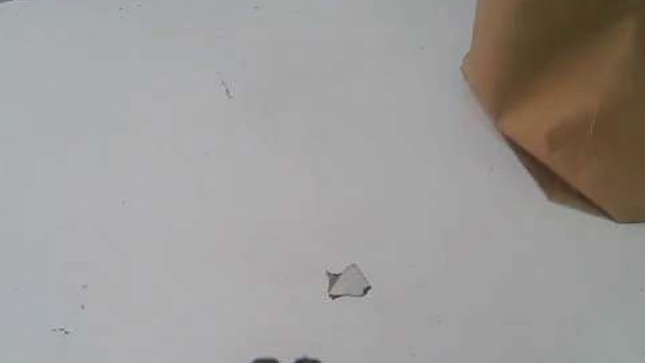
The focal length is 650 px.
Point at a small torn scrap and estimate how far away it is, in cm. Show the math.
Position in the image: (348, 282)
Endpoints: (329, 283), (367, 279)
Apparent span = √((367 - 329)² + (283 - 279)²) = 38 px
Physical span ≈ 1.9 cm
Depth = focal length · physical span / apparent span = 650 · 1.9 / 38 = 32.5 cm
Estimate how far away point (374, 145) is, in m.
0.40
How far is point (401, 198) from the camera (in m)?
0.36
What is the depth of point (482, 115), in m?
0.41
